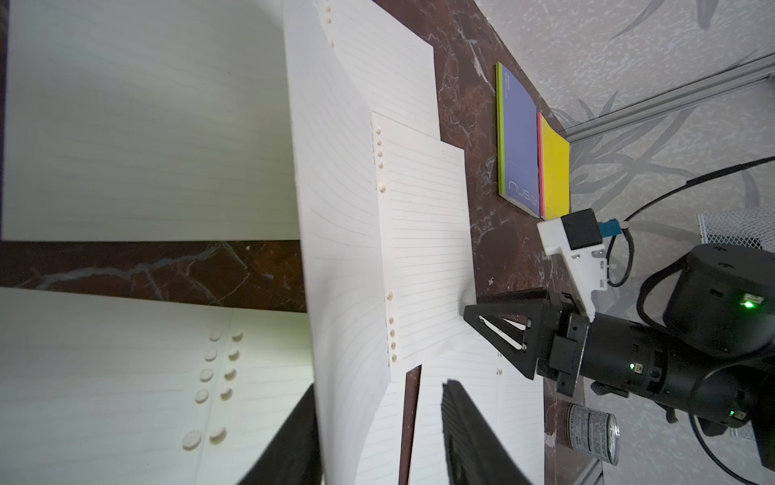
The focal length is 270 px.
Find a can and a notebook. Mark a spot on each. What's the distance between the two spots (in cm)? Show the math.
Can: at (590, 427), depth ~ 47.4 cm
Notebook: at (518, 128), depth ~ 46.2 cm
Offset across the image ~ 50.2 cm
Depth offset = 47.4 - 46.2 = 1.2 cm
Distance = sqrt(offset across the image**2 + depth offset**2) = sqrt(50.2**2 + 1.2**2) = 50.2 cm
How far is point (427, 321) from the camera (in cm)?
26.5
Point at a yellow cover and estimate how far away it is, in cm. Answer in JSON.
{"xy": [555, 148], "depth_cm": 58.5}
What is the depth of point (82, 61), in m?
0.12
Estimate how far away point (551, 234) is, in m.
0.25
